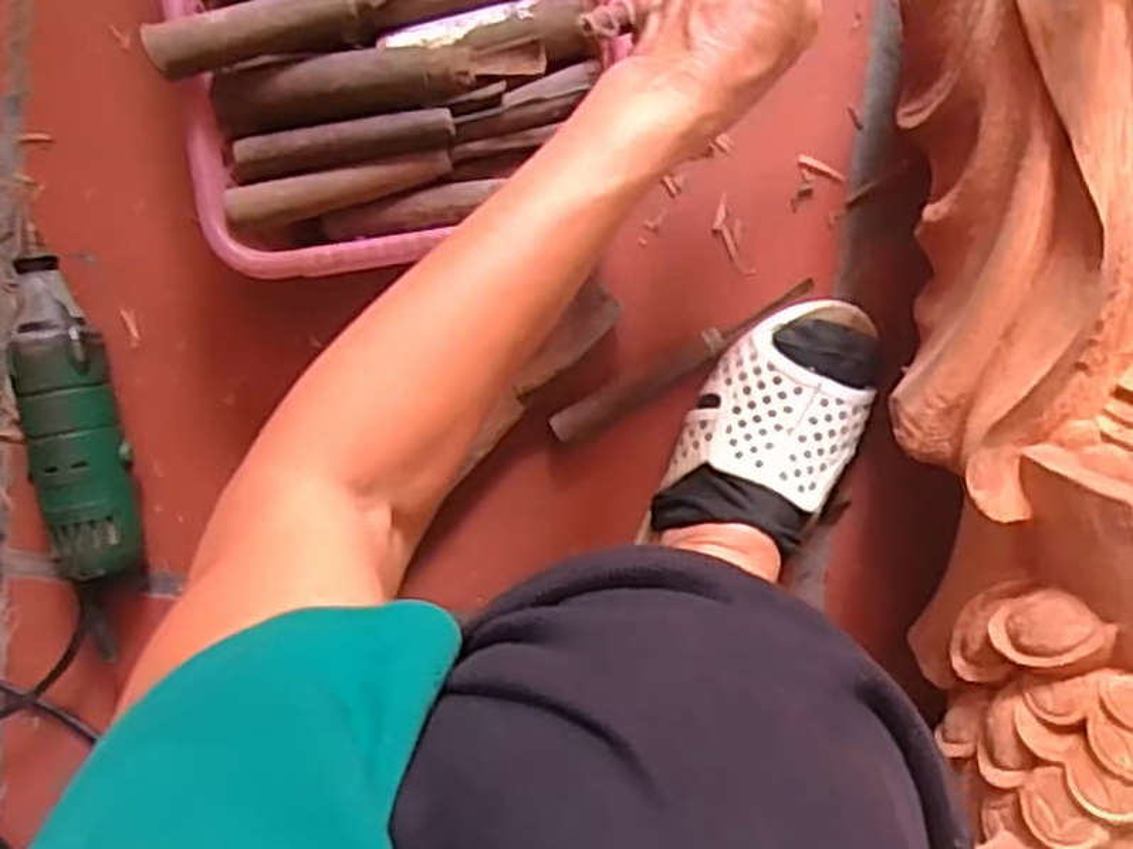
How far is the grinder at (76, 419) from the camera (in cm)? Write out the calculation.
Opposite edges: (36, 255), (101, 580)
Real size ~ 19.9 cm
Size in the image = sqrt((101 - 36)**2 + (580 - 255)**2) = 331 px
Focal length ~ 950 px
Depth = focal length * real size / size in the image = 950 * 19.9 / 331 = 57.1 cm
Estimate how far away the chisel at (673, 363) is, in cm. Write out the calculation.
Opposite edges: (551, 430), (813, 287)
Real size ~ 17.5 cm
Size in the image = sqrt((813 - 551)**2 + (430 - 287)**2) = 298 px
Depth = focal length * real size / size in the image = 950 * 17.5 / 298 = 55.8 cm
